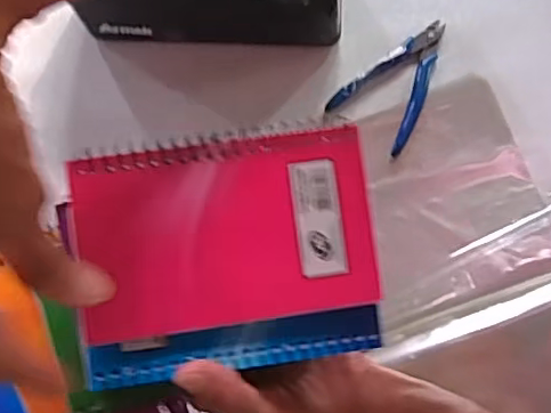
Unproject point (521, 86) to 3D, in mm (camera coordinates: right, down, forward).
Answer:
(200, -97, 523)

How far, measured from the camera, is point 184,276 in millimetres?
291

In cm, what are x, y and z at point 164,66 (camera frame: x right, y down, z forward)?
(-8.9, -11.2, 52.8)

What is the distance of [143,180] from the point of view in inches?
11.42

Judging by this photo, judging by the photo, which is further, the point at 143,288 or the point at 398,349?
the point at 398,349

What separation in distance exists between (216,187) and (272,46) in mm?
273

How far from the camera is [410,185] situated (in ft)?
1.66

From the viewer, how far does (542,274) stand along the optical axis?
489 mm

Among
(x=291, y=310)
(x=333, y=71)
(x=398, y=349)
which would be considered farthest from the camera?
(x=333, y=71)

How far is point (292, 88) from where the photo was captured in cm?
53.9

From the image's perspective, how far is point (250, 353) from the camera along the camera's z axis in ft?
0.96

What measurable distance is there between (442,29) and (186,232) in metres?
0.33

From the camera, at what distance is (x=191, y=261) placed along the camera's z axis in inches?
11.50

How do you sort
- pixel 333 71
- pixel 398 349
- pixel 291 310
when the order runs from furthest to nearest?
pixel 333 71
pixel 398 349
pixel 291 310

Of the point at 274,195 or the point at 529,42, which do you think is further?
the point at 529,42

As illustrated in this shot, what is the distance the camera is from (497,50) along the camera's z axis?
20.73 inches

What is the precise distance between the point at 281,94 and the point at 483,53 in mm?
168

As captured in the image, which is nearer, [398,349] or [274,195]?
[274,195]

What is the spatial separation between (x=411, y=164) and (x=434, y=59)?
0.298 feet

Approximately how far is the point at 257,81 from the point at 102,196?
0.28 meters

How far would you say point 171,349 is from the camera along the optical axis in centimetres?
29.1

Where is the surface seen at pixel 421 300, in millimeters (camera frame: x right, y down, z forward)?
(108, 70, 486)
